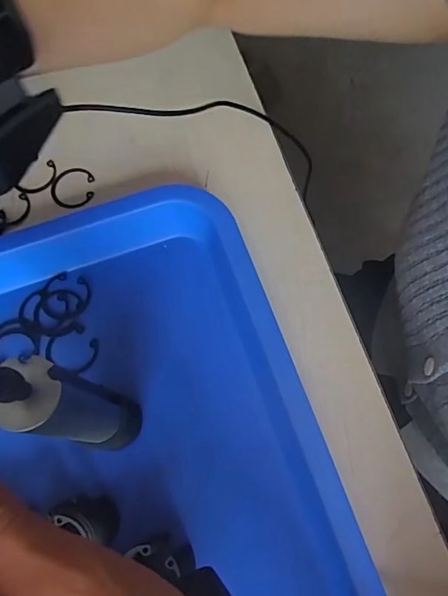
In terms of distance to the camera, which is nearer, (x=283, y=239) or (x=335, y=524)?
(x=335, y=524)

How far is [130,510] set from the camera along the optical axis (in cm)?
27.6

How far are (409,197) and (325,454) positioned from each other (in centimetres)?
125.2

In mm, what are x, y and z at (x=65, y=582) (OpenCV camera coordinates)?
(-36, 65, 98)

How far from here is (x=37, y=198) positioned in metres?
0.360

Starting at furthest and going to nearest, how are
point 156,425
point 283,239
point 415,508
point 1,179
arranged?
point 283,239 → point 156,425 → point 415,508 → point 1,179

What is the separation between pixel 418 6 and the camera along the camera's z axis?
0.818 ft

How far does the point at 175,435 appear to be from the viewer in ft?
0.979

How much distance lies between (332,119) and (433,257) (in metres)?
1.149

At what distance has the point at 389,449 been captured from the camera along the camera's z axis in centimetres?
27.6

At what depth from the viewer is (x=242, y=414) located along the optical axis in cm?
30.2

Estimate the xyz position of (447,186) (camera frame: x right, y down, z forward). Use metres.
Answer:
(0.128, -0.063, 0.246)

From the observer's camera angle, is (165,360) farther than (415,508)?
Yes

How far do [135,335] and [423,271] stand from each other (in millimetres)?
199

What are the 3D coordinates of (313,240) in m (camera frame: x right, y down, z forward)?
(0.069, -0.043, 0.334)

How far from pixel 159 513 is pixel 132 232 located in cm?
19.4

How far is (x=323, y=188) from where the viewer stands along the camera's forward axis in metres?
1.428

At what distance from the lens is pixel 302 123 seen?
1.291m

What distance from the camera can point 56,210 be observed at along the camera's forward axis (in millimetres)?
359

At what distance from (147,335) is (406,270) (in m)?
0.184

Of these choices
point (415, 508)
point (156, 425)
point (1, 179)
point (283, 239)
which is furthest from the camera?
point (283, 239)

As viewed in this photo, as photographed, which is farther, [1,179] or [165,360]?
[165,360]

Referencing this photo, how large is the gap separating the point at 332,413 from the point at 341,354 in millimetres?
42
